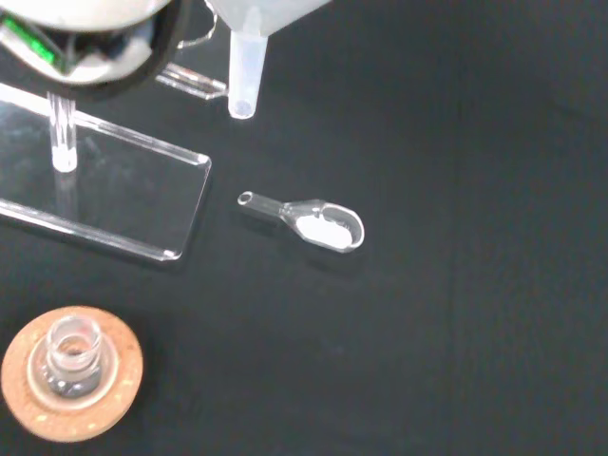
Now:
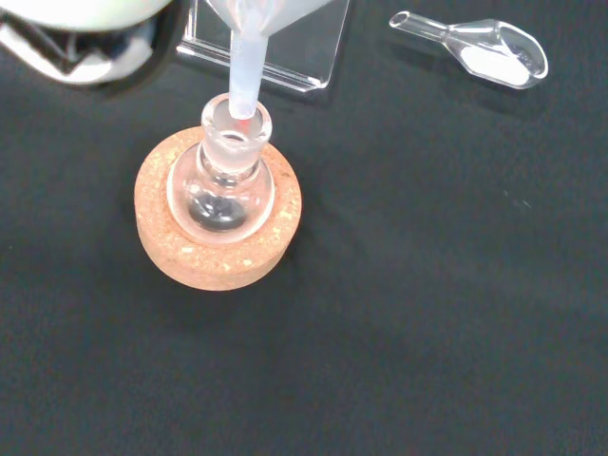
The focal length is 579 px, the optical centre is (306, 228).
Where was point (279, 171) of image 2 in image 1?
[125, 344]
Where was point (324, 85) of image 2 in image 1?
[177, 256]
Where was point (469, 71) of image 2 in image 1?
[302, 238]
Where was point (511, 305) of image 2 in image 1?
[318, 440]
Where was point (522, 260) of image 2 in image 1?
[331, 400]
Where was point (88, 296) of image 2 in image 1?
out of view
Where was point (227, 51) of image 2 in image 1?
[98, 228]
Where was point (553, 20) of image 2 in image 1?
[377, 189]
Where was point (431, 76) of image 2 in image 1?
[272, 242]
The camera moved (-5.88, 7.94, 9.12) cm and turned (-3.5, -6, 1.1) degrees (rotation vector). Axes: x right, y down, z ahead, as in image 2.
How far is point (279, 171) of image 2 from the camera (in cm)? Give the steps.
In image 1: (125, 344)
Lens distortion: small
Without the rotation = (125, 344) rotated by (3.5, 6, -1.1) degrees = (193, 308)
Disparity in y = 308 - 171 = 137 px
Pixels from centre = 308 - 228 = 80 px
Depth = (focal length * move down - pixels from centre * move ahead) / disparity = (579 * 7.94 - 80 * 9.12) / 137 = (4597.26 - 729.6) / 137 = 3867.66 / 137 = 28.2 cm
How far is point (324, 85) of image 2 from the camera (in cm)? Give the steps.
In image 1: (177, 256)
Lens distortion: small
Without the rotation = (177, 256) rotated by (3.5, 6, -1.1) degrees = (240, 222)
Disparity in y = 222 - 85 = 137 px
Pixels from centre = 222 - 228 = -6 px
Depth = (focal length * move down - pixels from centre * move ahead) / disparity = (579 * 7.94 - (-6) * 9.12) / 137 = (4597.26 - (-54.72)) / 137 = 4651.98 / 137 = 34.0 cm
